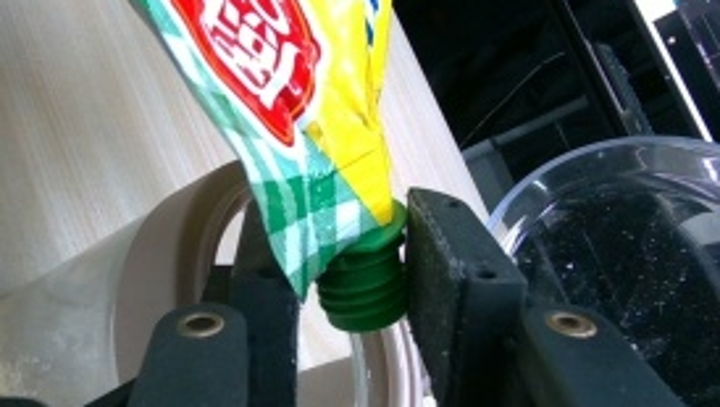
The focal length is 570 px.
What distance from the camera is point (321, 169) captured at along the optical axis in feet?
0.273

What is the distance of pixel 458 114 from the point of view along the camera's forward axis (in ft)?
7.178

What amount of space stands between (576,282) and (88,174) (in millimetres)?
162

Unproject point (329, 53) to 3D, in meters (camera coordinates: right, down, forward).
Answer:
(-0.005, -0.024, 0.091)

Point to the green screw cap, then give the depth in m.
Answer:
[361,287], 0.090 m

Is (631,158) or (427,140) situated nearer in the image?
(631,158)

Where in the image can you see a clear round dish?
(666, 266)

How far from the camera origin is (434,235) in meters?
0.087

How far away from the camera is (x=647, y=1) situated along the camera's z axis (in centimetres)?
171.7

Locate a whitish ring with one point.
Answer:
(143, 266)

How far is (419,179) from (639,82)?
1651 millimetres

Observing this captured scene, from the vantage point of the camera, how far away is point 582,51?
1407 millimetres

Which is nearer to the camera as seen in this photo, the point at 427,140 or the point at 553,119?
the point at 427,140

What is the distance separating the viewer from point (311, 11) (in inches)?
3.43

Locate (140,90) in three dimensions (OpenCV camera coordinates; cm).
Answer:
(-9.4, -4.8, 23.5)

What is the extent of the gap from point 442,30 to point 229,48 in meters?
2.190

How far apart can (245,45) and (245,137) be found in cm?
1.0

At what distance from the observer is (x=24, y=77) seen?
0.188 m

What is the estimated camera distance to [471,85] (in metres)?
2.159
